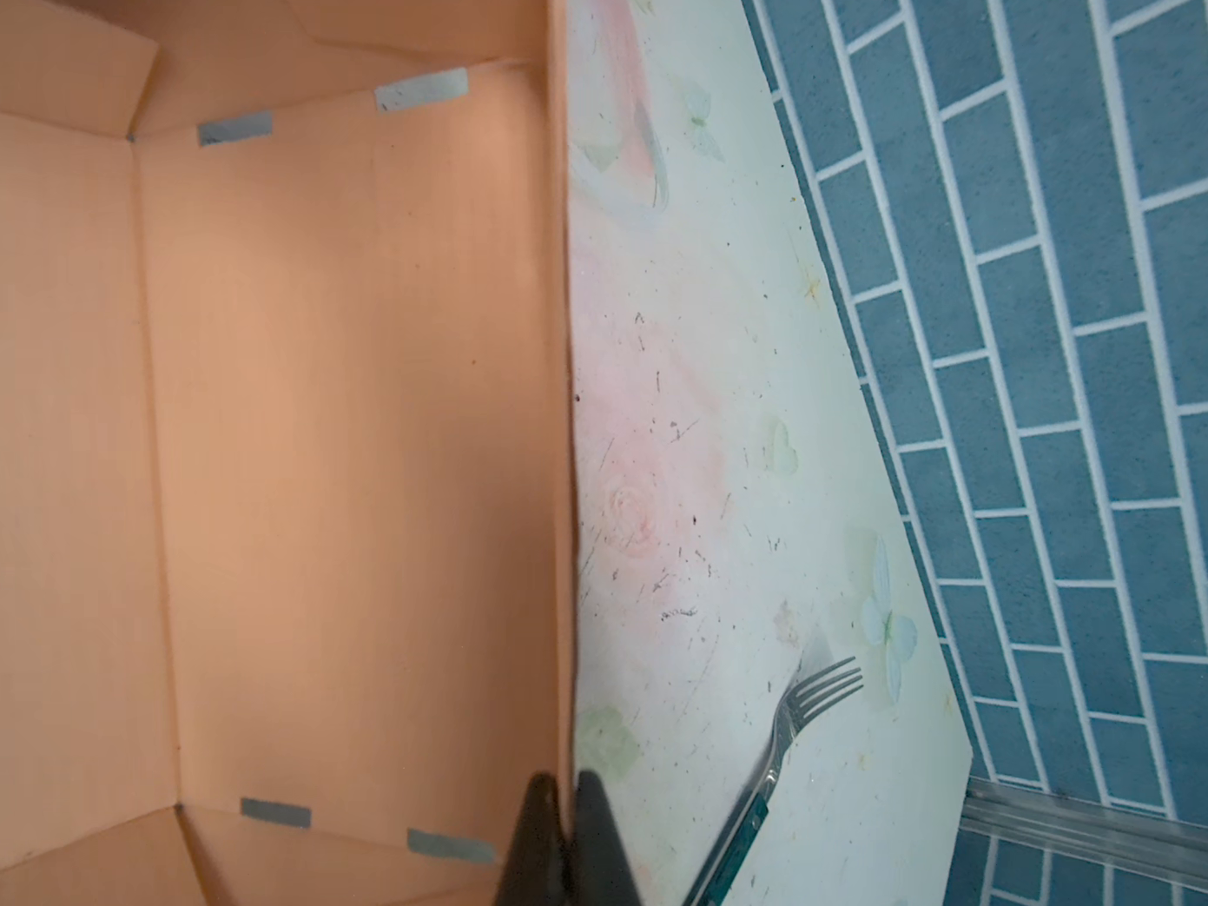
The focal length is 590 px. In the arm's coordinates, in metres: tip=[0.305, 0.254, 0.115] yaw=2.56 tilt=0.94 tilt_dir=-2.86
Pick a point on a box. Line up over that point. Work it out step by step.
Box: pixel (140, 394)
Spot straight below the gripper: (310, 711)
Offset right in the image ≈ -0.051 m
Offset up in the image ≈ 0.075 m
Image right, in the arm's axes = (cos(yaw), sin(yaw)) = (cos(2.56), sin(2.56)) = (-0.836, 0.549)
Image up, in the arm's axes = (-sin(yaw), cos(yaw)) = (-0.549, -0.836)
Move = offset right × image right + offset up × image up = -0.051 × (-0.836, 0.549) + 0.075 × (-0.549, -0.836) = (0.001, -0.091) m
Target = tip + move = (0.305, 0.254) + (0.001, -0.091) = (0.306, 0.163) m
Distance to move = √(0.001² + (-0.091)²) = 0.091 m
Lined up already (within 0.02 m)? 0.091 ≥ 0.02, so no
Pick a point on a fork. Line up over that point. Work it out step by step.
Fork: pixel (817, 691)
Spot straight below the gripper: (310, 711)
Offset right in the image ≈ 0.309 m
Offset up in the image ≈ -0.024 m (measured in the arm's xy plane; from this camera angle, the point appears above the landing spot)
Image right, in the arm's axes = (cos(yaw), sin(yaw)) = (cos(2.56), sin(2.56)) = (-0.836, 0.549)
Image up, in the arm's axes = (-sin(yaw), cos(yaw)) = (-0.549, -0.836)
Move = offset right × image right + offset up × image up = 0.309 × (-0.836, 0.549) + (-0.024) × (-0.549, -0.836) = (-0.245, 0.190) m
Target = tip + move = (0.305, 0.254) + (-0.245, 0.190) = (0.060, 0.444) m
Distance to move = √((-0.245)² + 0.190²) = 0.310 m
Lined up already (within 0.02 m)? 0.310 ≥ 0.02, so no
